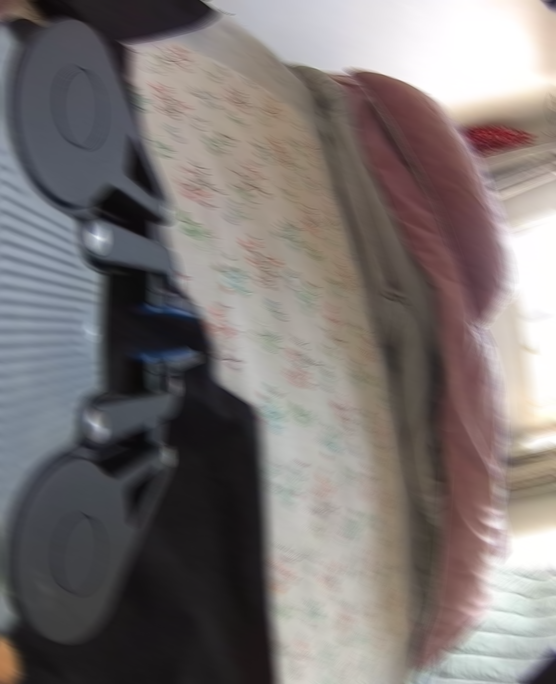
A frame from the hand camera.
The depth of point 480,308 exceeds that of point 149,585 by 35.7 cm.
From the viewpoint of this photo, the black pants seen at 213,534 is 18.7 cm away.
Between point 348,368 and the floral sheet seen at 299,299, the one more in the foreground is the floral sheet seen at 299,299.
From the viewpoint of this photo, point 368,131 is 56.4 cm away.
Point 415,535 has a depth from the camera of 50.7 cm.
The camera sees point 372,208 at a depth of 53.2 cm.
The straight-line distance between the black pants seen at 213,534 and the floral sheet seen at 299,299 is 24.6 cm.
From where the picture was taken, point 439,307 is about 47.5 cm away.
